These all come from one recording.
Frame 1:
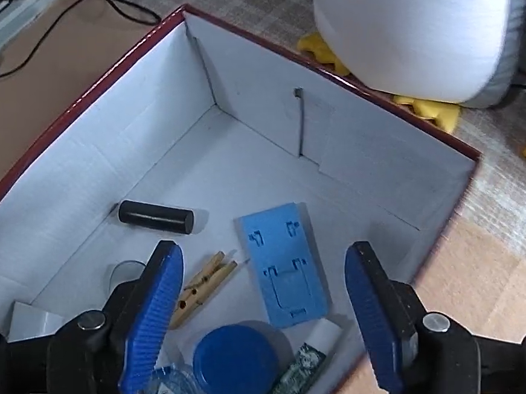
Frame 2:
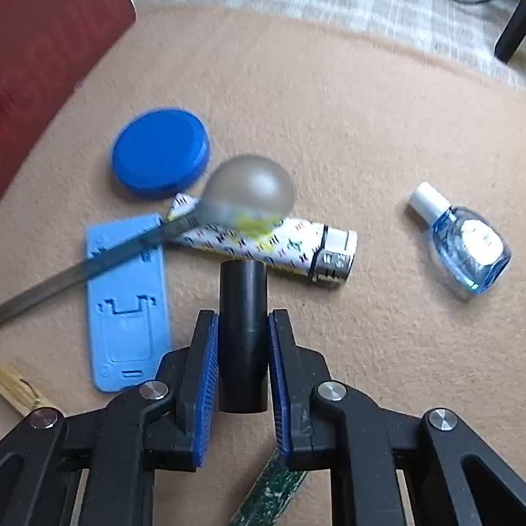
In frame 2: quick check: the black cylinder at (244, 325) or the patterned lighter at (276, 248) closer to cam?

The black cylinder

